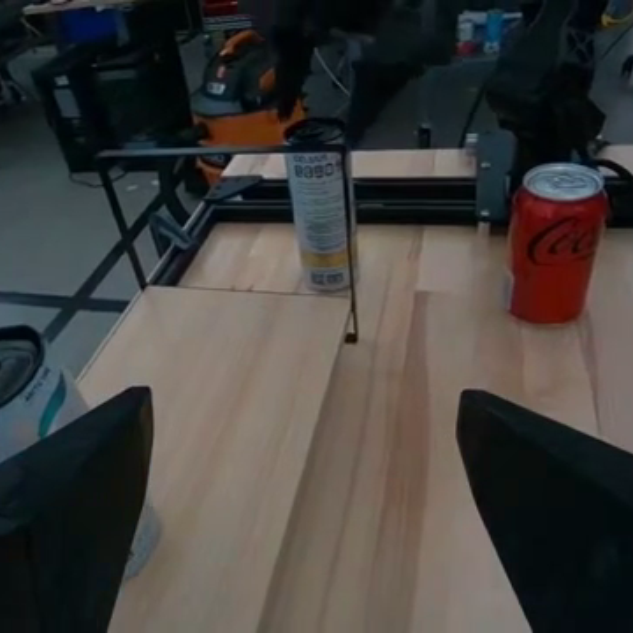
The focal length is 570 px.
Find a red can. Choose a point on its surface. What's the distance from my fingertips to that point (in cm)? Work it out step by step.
Where the fingertips would meet: at (322, 422), depth ≈ 11.0 cm
Red can: at (560, 204), depth ≈ 40.7 cm
Ahead = object depth − fingertip depth = 40.7 − 11.0 = 29.7 cm
Right of the fingertips ≈ 19.9 cm
Down from the fingertips ≈ -10.4 cm
Total distance = √(ahead² + right² + down²) = √(29.7² + 19.9² + (-10.4)²) = 37.2 cm
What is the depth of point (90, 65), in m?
2.774
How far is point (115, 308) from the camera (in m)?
2.096
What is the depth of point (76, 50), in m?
2.984
